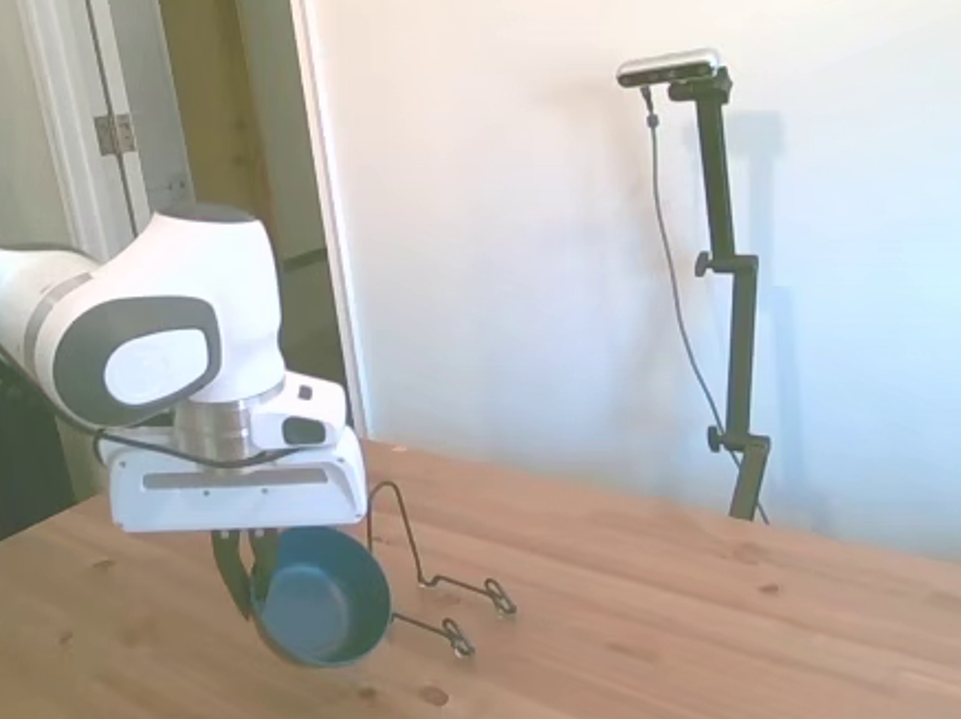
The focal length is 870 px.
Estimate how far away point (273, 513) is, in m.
0.672
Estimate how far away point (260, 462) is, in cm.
65.6
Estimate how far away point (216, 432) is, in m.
0.617
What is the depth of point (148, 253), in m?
0.559
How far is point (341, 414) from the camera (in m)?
0.642
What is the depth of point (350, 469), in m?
0.652
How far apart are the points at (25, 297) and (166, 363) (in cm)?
10.9
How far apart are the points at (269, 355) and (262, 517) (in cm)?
13.9
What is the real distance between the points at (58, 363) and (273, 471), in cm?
19.9
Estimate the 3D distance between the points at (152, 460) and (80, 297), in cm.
16.9
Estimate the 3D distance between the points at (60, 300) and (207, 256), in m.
0.095
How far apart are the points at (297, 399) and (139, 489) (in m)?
0.143
